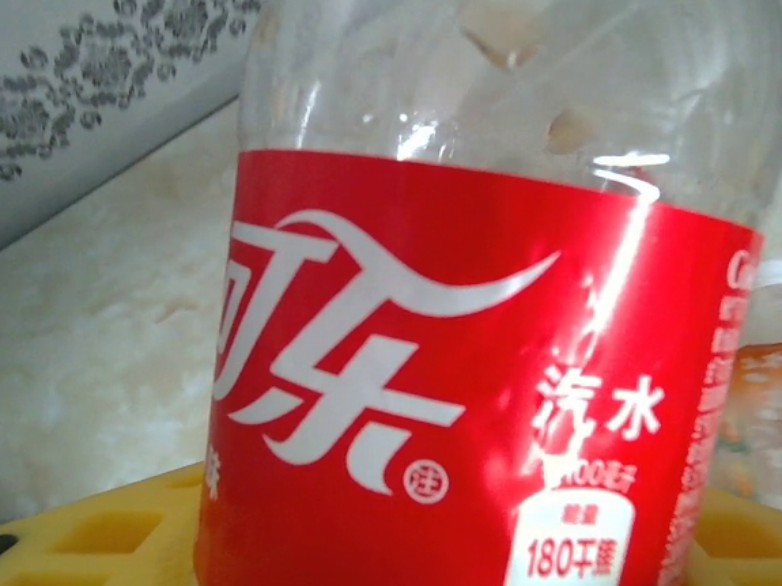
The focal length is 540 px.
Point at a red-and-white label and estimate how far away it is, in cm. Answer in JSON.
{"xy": [465, 394], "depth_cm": 4.9}
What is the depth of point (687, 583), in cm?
5.8
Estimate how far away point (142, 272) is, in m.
0.36
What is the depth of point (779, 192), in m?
0.39
